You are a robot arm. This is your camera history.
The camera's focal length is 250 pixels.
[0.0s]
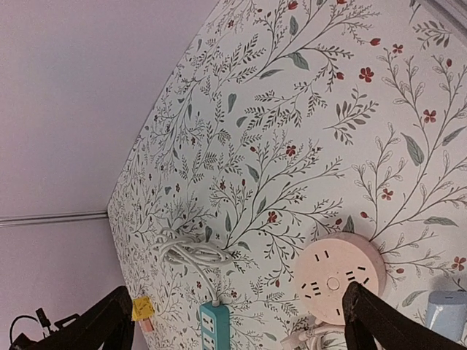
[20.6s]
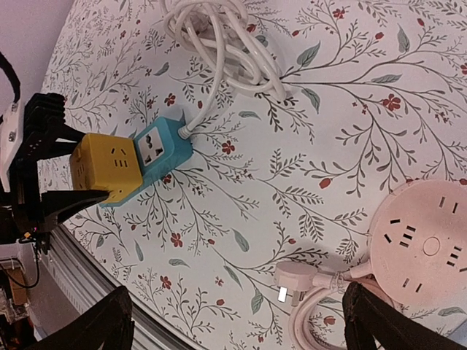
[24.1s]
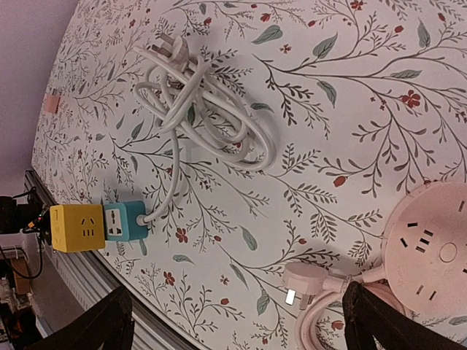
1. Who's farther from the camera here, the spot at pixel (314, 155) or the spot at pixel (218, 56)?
the spot at pixel (218, 56)
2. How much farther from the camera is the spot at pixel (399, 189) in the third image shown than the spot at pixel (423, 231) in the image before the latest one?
1 inch
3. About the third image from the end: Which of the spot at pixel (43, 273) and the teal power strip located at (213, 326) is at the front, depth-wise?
the teal power strip located at (213, 326)
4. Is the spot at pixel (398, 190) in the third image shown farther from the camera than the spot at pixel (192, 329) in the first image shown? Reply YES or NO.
NO
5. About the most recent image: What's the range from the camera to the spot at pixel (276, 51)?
9 inches
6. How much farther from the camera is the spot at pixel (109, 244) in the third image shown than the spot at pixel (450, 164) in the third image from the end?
7 inches
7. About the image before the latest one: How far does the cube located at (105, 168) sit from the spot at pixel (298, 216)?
7 inches
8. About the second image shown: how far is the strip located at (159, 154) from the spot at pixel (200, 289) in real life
6 inches
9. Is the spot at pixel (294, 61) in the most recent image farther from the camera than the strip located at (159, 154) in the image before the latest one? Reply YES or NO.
NO
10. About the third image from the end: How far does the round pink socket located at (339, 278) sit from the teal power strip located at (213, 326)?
11 inches
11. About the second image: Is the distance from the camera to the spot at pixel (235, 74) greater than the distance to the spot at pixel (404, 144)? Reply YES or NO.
YES
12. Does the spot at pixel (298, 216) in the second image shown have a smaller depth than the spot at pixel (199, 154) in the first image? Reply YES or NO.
YES
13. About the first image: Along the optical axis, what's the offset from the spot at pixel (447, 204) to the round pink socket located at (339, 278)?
2 inches
